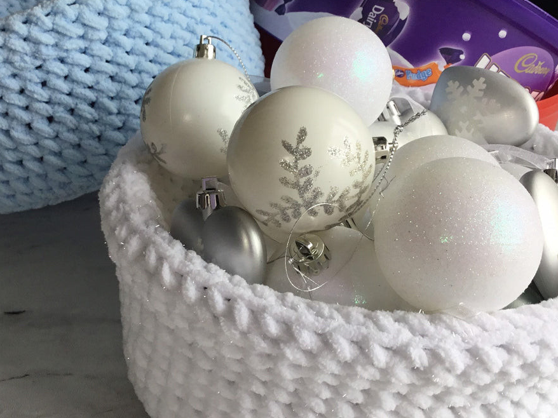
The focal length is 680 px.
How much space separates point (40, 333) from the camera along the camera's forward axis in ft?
1.42

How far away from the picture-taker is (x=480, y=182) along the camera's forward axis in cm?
29

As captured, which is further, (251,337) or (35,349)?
(35,349)

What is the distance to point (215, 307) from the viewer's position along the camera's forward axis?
28cm

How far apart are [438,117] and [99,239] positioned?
0.28 metres

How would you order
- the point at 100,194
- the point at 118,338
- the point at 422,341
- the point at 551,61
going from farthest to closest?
the point at 551,61 > the point at 118,338 > the point at 100,194 > the point at 422,341

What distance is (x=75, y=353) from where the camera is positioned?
1.38ft

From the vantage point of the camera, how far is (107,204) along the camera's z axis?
0.35 metres

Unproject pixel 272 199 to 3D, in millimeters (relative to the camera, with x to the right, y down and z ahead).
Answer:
(-3, -5, 317)

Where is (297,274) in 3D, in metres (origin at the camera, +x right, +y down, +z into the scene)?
(0.01, 0.03, 0.33)

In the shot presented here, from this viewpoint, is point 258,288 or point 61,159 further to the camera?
point 61,159

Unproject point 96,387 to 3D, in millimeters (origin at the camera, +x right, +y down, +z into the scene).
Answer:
(-109, 107, 397)

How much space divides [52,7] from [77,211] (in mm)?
207

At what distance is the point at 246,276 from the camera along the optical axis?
1.03 feet

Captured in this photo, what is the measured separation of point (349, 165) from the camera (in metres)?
0.32

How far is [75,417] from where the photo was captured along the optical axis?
0.38 meters

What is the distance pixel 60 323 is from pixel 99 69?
0.17m

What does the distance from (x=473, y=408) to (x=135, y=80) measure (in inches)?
12.1

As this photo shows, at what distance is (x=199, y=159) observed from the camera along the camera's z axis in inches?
14.4

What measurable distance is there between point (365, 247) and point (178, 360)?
0.11 metres

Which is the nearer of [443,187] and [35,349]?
[443,187]

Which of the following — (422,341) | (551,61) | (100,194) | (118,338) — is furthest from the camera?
(551,61)

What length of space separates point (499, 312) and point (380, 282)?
0.06 m
